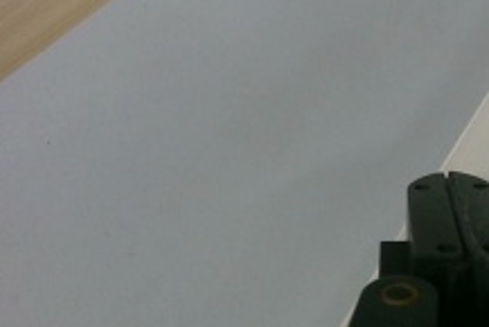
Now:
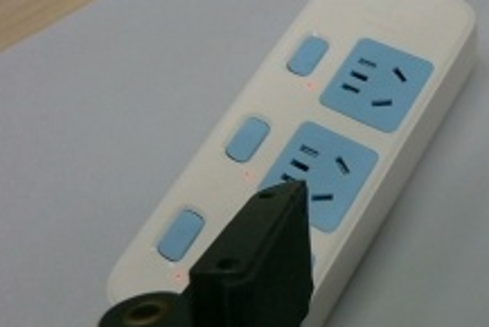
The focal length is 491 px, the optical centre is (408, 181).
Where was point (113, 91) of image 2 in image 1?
[220, 99]
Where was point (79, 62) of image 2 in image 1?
[170, 47]
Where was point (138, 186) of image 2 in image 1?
[269, 258]
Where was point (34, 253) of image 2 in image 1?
out of view
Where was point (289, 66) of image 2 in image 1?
out of view
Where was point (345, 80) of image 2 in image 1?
out of view
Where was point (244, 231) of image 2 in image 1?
on the gripper
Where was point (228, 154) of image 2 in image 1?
hidden
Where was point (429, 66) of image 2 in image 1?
out of view
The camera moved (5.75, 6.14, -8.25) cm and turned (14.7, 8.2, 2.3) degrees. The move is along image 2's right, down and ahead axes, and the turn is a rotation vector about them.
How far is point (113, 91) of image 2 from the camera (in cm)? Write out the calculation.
Same point in image 1: (220, 99)
Lens distortion: small
Corrected for the turn = (220, 99) rotated by (-14.7, -8.2, -2.3) degrees = (135, 234)
Disparity in y = 234 − 91 = 143 px
Pixels from centre = 234 − 181 = 53 px
Depth = (focal length × move down − pixels from centre × move ahead) ÷ disparity = (491 × 6.14 − 53 × (-8.25)) ÷ 143 = (3014.74 − (-437.25)) ÷ 143 = 3451.99 ÷ 143 = 24.1 cm
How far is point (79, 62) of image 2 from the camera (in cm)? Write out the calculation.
Same point in image 1: (170, 47)
Lens distortion: small
Corrected for the turn = (170, 47) rotated by (-14.7, -8.2, -2.3) degrees = (83, 182)
Disparity in y = 182 − 62 = 120 px
Pixels from centre = 182 − 181 = 1 px
Depth = (focal length × move down − pixels from centre × move ahead) ÷ disparity = (491 × 6.14 − 1 × (-8.25)) ÷ 120 = (3014.74 − (-8.25)) ÷ 120 = 3022.99 ÷ 120 = 25.2 cm
